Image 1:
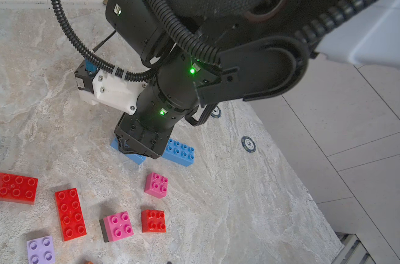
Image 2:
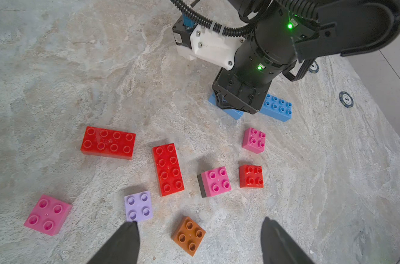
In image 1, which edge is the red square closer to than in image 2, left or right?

left

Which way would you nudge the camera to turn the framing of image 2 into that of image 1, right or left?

right

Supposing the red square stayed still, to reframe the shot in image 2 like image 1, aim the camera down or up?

up

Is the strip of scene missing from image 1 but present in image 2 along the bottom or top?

bottom

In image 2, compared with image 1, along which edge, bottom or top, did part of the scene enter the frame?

bottom

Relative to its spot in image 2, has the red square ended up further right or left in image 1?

left

